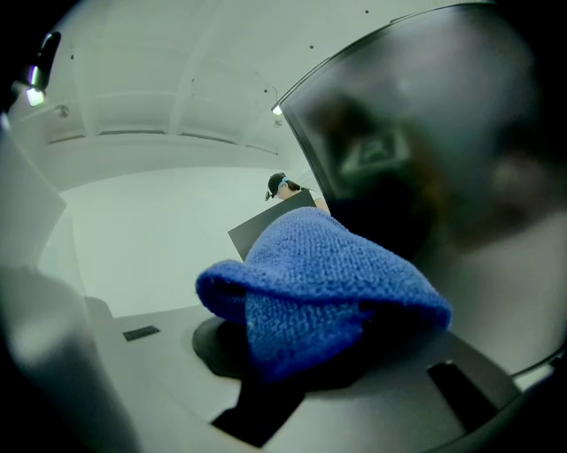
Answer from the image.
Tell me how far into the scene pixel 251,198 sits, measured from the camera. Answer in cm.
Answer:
around 238 centimeters
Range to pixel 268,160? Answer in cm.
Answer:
around 334 centimeters
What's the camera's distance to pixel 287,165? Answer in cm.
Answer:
around 354 centimeters
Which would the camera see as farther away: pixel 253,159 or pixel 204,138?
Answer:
pixel 253,159
